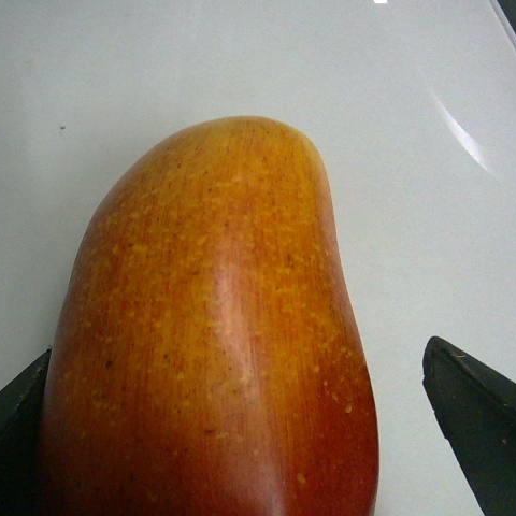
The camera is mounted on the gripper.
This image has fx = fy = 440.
What's the left-right separation from the fingertips to the mango at x=215, y=345 (centimeters)?
Answer: 0.7 cm left
